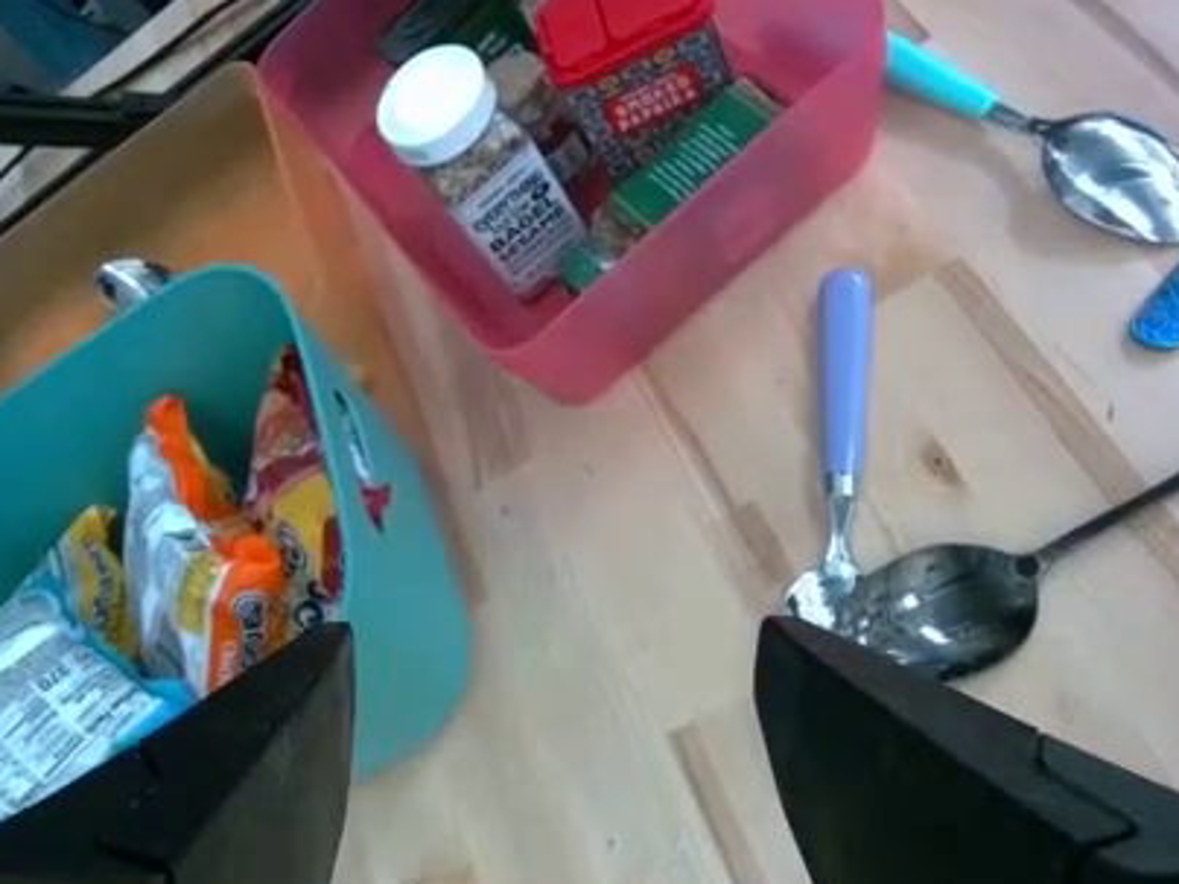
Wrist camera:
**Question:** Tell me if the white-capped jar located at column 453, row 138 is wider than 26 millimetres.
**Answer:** Yes

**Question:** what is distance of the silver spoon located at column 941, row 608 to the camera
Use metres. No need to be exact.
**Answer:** 0.30 metres

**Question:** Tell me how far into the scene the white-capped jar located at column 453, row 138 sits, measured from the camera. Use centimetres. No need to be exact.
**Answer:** 34 centimetres

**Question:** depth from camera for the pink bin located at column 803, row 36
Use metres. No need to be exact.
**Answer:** 0.38 metres

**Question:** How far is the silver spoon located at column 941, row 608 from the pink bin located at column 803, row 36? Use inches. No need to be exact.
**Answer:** 9 inches

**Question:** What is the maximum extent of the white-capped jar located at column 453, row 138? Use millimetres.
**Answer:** 106 millimetres

